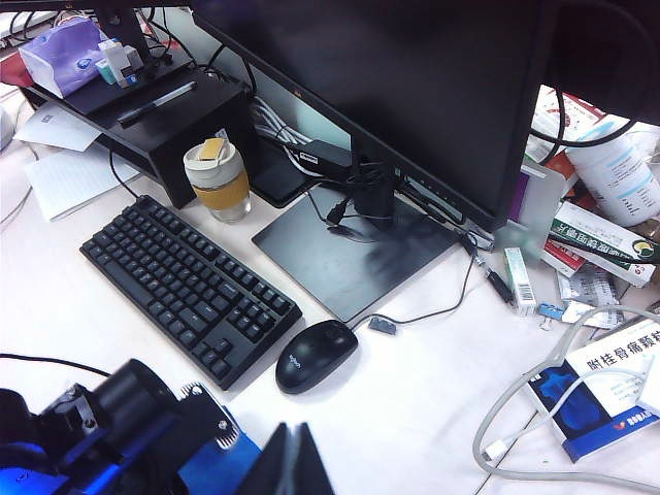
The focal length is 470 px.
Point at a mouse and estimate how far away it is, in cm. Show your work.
Position in the image: (317, 356)
Endpoints: (278, 386), (346, 325)
Size in the image = sqrt((346 - 278)^2 + (386 - 325)^2) = 91 px
True size: about 10.9 cm
Distance = focal length * true size / size in the image = 470 * 10.9 / 91 = 56.3 cm
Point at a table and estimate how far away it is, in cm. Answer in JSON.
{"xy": [413, 414], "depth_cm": 53.0}
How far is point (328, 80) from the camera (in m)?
0.458
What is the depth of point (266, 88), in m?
0.830
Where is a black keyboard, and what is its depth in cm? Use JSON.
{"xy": [188, 286], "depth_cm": 64.9}
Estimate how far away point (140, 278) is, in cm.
66.9
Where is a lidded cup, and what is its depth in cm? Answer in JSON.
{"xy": [218, 180], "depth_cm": 69.0}
